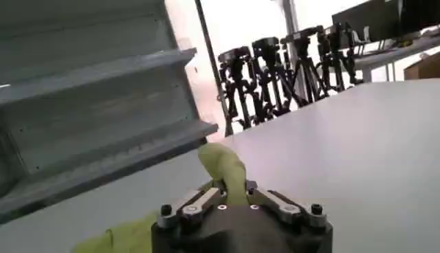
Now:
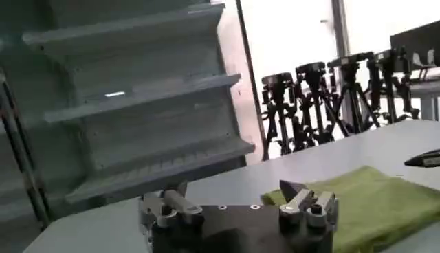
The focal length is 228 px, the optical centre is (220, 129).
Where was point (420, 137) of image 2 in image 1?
[382, 95]
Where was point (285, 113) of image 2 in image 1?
[244, 90]
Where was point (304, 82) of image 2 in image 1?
[260, 57]
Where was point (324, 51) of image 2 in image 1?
[275, 29]
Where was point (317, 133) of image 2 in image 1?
[276, 108]
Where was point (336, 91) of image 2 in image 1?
[290, 67]
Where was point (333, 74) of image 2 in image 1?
[286, 51]
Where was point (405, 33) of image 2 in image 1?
[342, 12]
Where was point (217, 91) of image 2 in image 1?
[170, 70]
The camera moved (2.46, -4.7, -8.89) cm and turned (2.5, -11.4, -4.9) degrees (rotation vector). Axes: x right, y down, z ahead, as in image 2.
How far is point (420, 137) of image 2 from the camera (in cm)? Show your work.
Match in image 1: (382, 95)
Lens distortion: small
Corrected for the turn = (382, 95) rotated by (-2.5, 11.4, 4.9) degrees = (464, 118)
Disparity in x = 464 − 420 = 44 px
Pixels from centre = 464 − 220 = 244 px
Depth = (focal length × move right − pixels from centre × move ahead) ÷ disparity = (228 × 2.46 − 244 × (-8.89)) ÷ 44 = (560.88 − (-2169.16)) ÷ 44 = 2730.04 ÷ 44 = 62.0 cm
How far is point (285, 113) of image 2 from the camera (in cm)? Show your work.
Match in image 1: (244, 90)
Lens distortion: small
Corrected for the turn = (244, 90) rotated by (-2.5, 11.4, 4.9) degrees = (294, 103)
Disparity in y = 103 − 113 = -10 px
Pixels from centre = 103 − 129 = -26 px
Depth = (focal length × move down − pixels from centre × move ahead) ÷ disparity = (228 × (-4.7) − (-26) × (-8.89)) ÷ (-10) = (-1071.6 − 231.14) ÷ (-10) = -1302.74 ÷ (-10) = 130.3 cm
